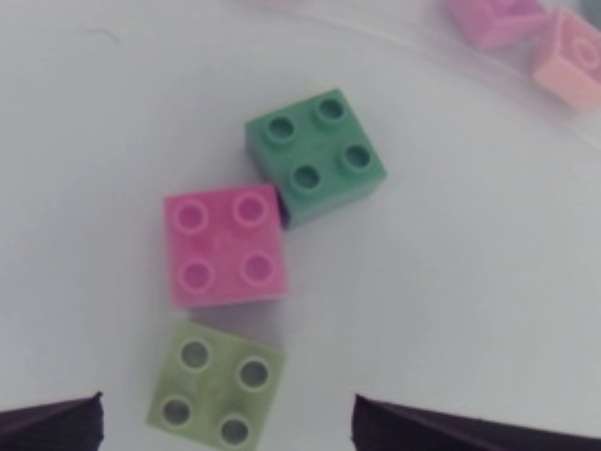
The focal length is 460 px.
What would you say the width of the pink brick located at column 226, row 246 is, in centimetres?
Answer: approx. 3.1 cm
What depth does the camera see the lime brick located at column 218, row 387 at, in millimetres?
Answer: approx. 121 mm
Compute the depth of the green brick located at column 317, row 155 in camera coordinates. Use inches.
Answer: approx. 4.9 in
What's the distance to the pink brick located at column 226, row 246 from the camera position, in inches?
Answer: approx. 4.9 in
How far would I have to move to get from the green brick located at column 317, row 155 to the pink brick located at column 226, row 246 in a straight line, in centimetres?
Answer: approx. 3.7 cm
